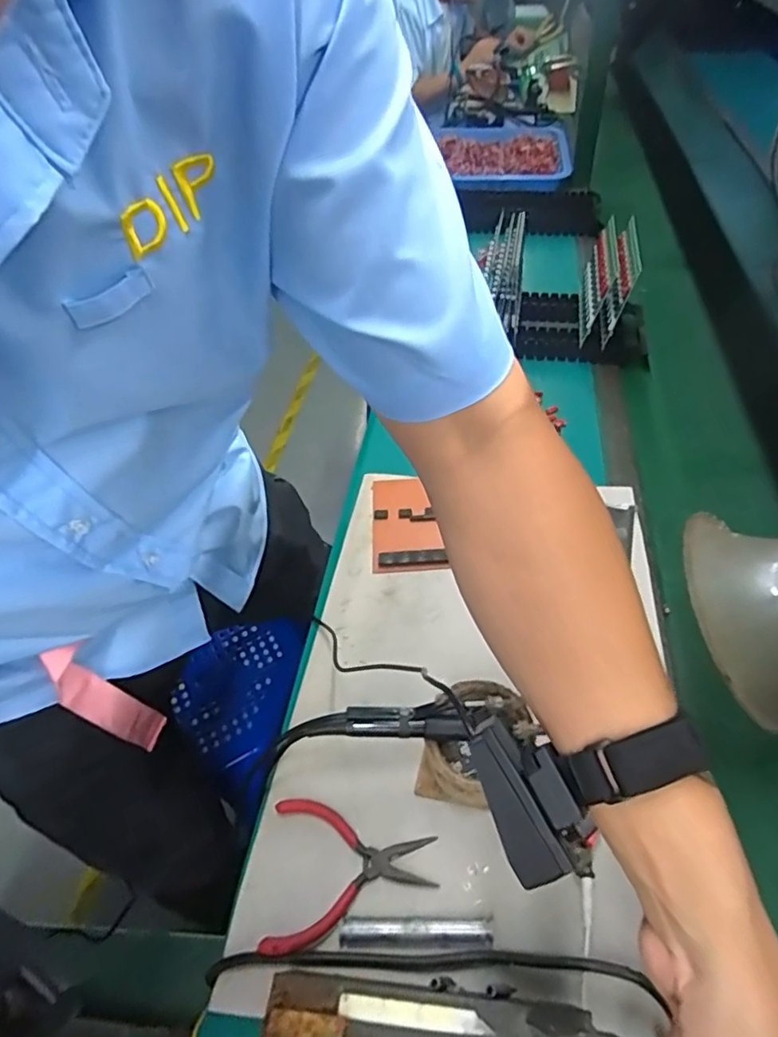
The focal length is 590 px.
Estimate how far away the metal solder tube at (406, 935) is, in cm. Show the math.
Opposite edges: (337, 935), (494, 935)
True size across the view ≈ 10.5 cm
Size in the image = 494 − 337 = 157 px
Distance from the camera = focal length × true size ÷ size in the image = 590 × 10.5 ÷ 157 = 39.5 cm
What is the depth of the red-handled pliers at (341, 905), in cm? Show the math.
Opposite edges: (256, 952), (436, 837)
True size across the view ≈ 15.2 cm
Size in the image = √((436 − 256)² + (952 − 837)²) = 214 px
Distance from the camera = focal length × true size ÷ size in the image = 590 × 15.2 ÷ 214 = 41.9 cm
